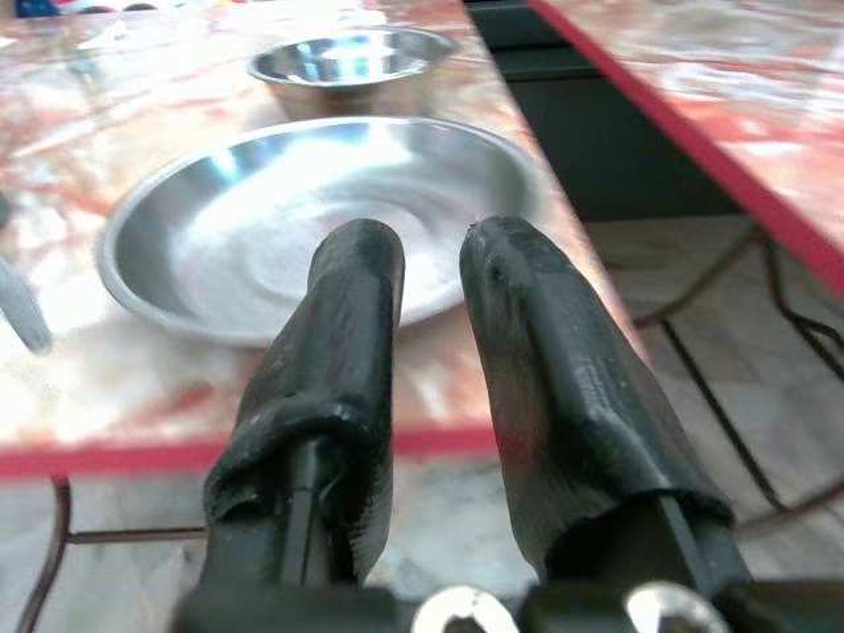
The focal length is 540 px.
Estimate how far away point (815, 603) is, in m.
0.055
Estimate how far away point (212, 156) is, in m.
0.293
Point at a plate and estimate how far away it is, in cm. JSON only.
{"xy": [318, 218], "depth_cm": 27.5}
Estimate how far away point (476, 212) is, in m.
0.268
